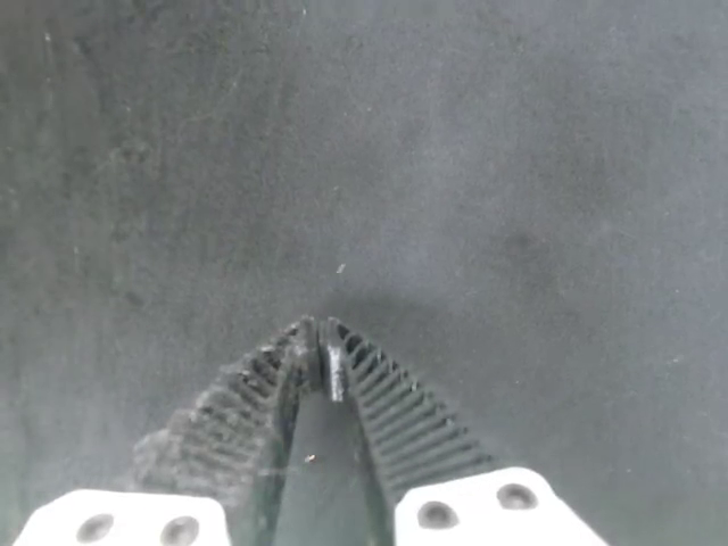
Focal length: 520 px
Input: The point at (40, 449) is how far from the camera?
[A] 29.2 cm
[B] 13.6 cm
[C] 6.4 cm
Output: B
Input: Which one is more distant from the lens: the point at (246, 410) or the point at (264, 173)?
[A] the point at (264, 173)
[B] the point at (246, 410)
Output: A
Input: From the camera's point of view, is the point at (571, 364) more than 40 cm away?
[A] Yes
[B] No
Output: B
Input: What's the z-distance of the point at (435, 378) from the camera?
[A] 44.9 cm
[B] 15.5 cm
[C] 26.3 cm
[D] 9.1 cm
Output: B
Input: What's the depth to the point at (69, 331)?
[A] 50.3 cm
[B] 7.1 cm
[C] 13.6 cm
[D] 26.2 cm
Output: C
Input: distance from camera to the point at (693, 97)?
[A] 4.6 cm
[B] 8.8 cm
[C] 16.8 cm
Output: C
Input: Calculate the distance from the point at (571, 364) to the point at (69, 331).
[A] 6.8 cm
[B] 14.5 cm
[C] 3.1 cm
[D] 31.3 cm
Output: B
